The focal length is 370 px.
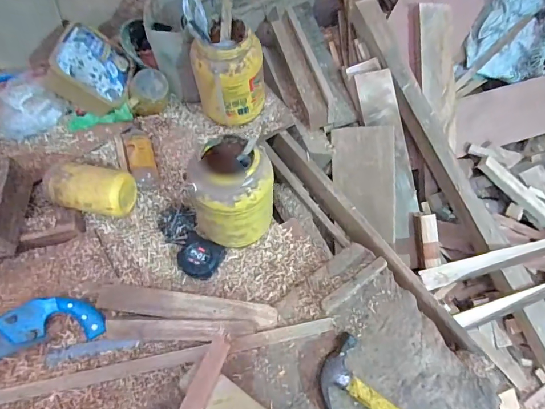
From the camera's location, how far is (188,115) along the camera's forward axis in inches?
36.86

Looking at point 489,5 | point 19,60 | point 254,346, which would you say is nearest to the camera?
point 254,346

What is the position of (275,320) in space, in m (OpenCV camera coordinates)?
(0.005, 0.214, 0.685)

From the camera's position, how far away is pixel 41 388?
0.629m

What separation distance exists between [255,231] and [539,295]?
2.792 ft

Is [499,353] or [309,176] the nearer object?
[309,176]

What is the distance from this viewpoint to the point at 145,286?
0.726 meters

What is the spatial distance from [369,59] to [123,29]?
656 millimetres

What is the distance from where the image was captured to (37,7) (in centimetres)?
93.6

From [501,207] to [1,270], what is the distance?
1.336 metres

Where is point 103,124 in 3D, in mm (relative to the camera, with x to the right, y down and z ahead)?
(-394, -187, 864)

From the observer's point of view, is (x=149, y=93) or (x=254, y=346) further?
(x=149, y=93)

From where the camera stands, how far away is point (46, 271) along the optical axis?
2.305 feet

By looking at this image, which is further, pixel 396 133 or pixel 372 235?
pixel 396 133

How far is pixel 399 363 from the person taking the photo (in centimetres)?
64.5

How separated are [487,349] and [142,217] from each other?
3.436ft

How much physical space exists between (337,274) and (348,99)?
0.580m

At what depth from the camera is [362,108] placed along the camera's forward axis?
3.431ft

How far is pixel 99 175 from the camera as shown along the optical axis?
0.710 meters

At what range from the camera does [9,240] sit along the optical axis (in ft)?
2.236

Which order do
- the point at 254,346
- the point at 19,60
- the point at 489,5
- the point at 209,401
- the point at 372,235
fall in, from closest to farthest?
the point at 209,401
the point at 254,346
the point at 372,235
the point at 19,60
the point at 489,5

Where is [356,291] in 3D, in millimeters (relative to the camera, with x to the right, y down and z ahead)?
(160, 165, 703)

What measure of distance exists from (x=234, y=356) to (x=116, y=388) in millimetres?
209
